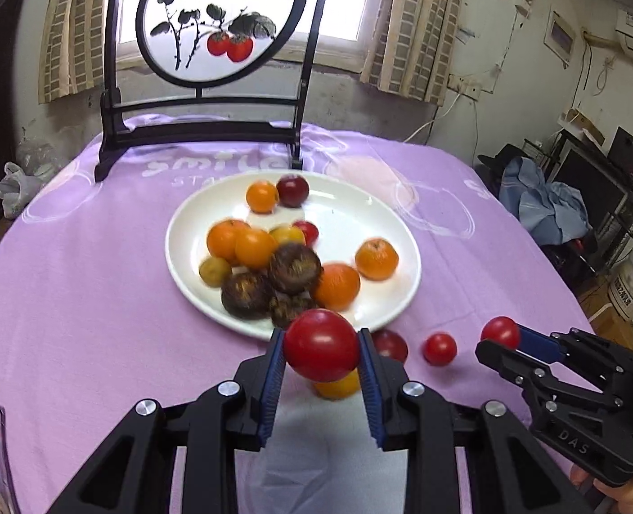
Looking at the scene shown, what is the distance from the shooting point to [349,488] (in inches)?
5.43

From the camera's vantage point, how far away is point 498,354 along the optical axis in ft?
0.452

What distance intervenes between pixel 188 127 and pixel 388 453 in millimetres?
524

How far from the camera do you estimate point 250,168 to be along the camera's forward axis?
0.406 meters

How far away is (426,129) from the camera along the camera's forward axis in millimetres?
1068

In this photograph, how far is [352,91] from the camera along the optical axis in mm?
961

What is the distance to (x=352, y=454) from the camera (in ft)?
0.517

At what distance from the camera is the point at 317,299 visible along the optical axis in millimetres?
220

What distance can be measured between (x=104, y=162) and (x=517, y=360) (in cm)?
58.4

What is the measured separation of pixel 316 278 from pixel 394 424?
0.151 m

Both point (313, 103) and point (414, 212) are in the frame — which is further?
point (313, 103)

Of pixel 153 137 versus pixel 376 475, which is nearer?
pixel 376 475

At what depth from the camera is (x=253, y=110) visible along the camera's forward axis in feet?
3.177

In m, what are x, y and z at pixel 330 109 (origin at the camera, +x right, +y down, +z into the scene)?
(0.057, -0.603, 1.010)

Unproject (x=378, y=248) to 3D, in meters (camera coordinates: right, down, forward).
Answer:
(0.060, -0.008, 0.265)

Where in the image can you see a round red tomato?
[322,345]

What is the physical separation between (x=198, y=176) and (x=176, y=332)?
247 millimetres

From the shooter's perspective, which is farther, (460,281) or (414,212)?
(414,212)
